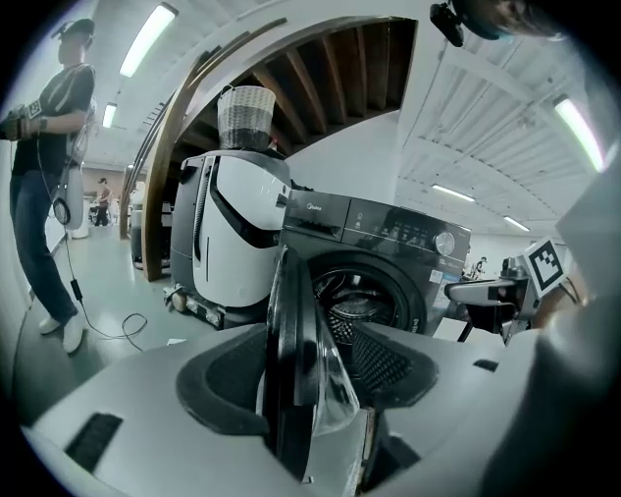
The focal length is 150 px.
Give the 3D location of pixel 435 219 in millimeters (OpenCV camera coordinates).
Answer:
(339, -79, 331)

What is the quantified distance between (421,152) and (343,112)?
192.4 cm

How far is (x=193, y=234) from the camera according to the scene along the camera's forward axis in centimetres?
65.4

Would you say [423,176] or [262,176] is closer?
[262,176]

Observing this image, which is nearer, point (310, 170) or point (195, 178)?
point (195, 178)

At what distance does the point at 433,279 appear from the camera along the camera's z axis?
34.3cm

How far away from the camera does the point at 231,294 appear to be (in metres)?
0.691

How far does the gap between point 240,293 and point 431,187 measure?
4.860 meters

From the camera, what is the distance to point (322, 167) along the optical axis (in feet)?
5.657

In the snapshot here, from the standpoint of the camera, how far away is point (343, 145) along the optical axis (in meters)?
1.617

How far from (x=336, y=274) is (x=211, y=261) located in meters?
0.617

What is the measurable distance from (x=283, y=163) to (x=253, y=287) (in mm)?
728

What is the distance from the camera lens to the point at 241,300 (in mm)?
714

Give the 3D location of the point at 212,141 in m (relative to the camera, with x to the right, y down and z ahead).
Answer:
(-0.993, -1.083, 1.147)

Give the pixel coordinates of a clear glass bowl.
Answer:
[335, 390]

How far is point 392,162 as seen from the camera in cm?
155.1

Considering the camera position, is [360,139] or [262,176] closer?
[262,176]

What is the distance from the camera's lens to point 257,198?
672mm
